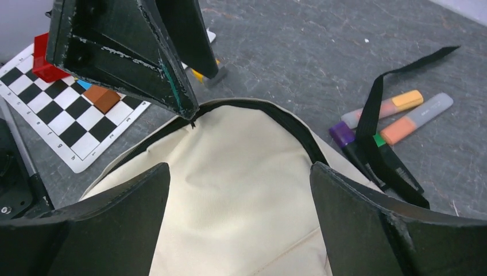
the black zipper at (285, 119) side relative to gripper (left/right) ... right
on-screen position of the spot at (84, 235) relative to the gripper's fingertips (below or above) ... below
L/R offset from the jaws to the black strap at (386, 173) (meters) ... right by 0.18
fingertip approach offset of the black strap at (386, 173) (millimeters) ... 81
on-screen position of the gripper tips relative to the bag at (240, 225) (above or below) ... above
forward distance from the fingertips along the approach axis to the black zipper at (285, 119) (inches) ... 4
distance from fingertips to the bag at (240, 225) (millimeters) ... 104
